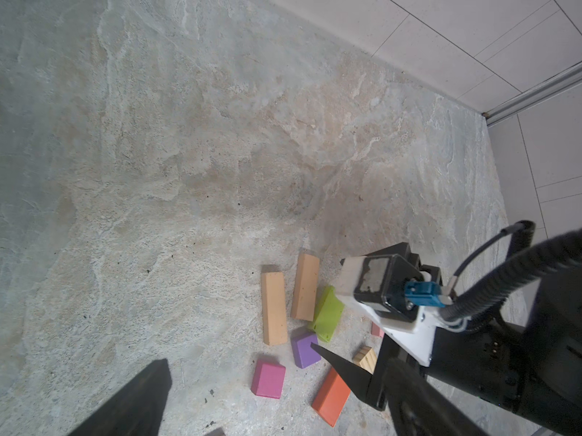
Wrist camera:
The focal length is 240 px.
Discarding the one that sits higher in the picture, which of the green block located at (329, 307) or the magenta cube located at (268, 377) is kept? the magenta cube
Going from the top of the image toward the bottom, which do you get to later: the green block located at (329, 307) or the magenta cube located at (268, 377)? the magenta cube
